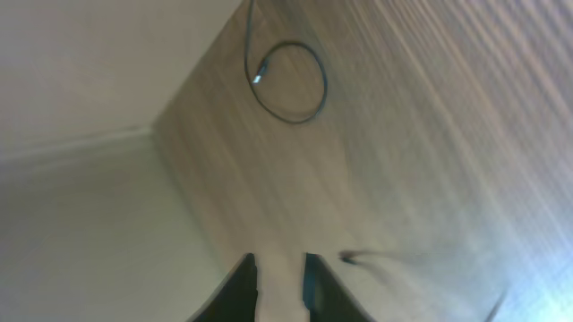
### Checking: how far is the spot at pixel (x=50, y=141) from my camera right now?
48.3 centimetres

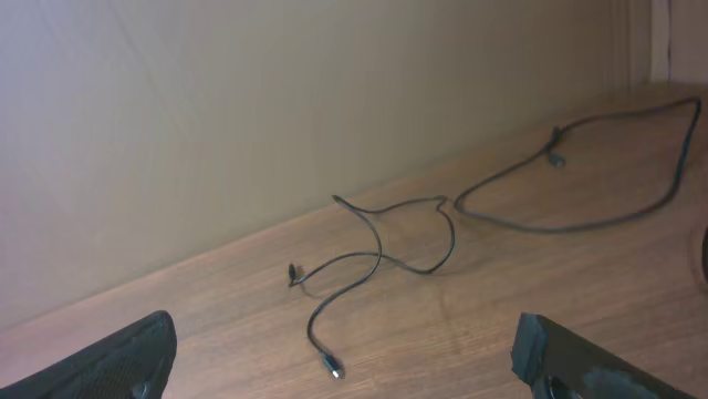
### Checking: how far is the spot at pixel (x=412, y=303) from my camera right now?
35.5 centimetres

